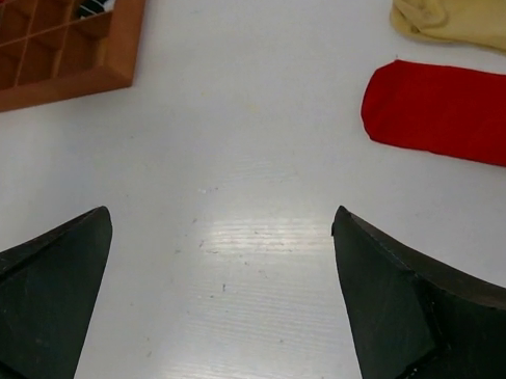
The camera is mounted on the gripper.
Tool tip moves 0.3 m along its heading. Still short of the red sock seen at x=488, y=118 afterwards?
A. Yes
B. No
B.
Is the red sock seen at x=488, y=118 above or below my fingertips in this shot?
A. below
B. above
B.
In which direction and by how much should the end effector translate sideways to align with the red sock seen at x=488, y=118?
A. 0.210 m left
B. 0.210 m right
B.
